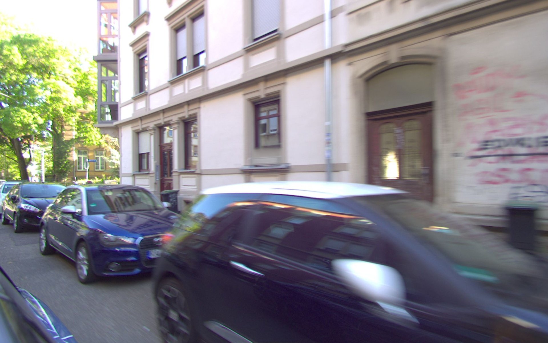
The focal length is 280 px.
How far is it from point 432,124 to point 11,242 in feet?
34.2

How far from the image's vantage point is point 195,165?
33.5 feet

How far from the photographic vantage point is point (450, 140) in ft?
15.6

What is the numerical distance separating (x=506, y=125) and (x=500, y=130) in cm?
11

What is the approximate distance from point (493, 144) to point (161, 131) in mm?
10704

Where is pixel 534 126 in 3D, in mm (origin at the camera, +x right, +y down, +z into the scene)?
(3813, -619, 4101)

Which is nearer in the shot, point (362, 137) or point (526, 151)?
point (526, 151)

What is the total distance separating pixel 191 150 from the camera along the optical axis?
424 inches

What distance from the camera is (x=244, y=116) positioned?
316 inches

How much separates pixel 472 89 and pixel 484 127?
2.05ft

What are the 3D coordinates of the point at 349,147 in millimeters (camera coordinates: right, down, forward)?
(1673, -458, 5946)

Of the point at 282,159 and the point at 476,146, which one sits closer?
the point at 476,146

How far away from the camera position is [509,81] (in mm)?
4316

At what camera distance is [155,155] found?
1158cm

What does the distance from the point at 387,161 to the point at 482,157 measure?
5.06 feet

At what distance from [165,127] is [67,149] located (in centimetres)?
3452

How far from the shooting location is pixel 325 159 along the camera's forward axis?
6351mm

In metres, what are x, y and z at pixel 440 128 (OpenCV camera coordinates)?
(2.92, -0.70, 4.86)

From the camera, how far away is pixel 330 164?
6140mm

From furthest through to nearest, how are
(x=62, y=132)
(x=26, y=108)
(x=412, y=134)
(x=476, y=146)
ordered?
(x=62, y=132)
(x=26, y=108)
(x=412, y=134)
(x=476, y=146)

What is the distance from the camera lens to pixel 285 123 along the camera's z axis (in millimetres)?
7044

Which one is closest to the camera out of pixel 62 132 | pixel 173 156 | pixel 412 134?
pixel 412 134

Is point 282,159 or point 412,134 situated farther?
point 282,159
